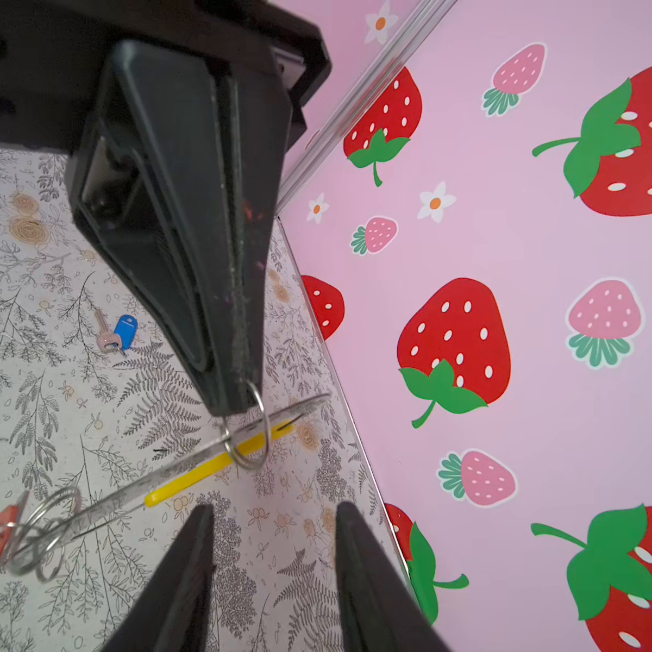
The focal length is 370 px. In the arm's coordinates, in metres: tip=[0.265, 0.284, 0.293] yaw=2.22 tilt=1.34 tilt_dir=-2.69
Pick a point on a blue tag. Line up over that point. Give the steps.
Blue tag: pixel (120, 333)
Spot straight below the gripper: (1, 646)
Gap right in the picture ~ 0.000 m
Gap up in the picture ~ 0.261 m
Picture right, in the arm's axes = (cos(yaw), sin(yaw)) = (cos(2.22), sin(2.22)) = (-0.605, 0.797)
Picture up, in the arm's axes = (-sin(yaw), cos(yaw)) = (-0.797, -0.605)
Move = gap right * picture right + gap up * picture up = 0.000 * (-0.605, 0.797) + 0.261 * (-0.797, -0.605) = (-0.208, -0.158) m
New position = tip + move = (0.265, 0.284) + (-0.208, -0.158) = (0.057, 0.126) m
Distance to move = sqrt((-0.208)**2 + (-0.158)**2) = 0.261 m
Lined up before the move (within 0.02 m)? 0.261 >= 0.02, so no
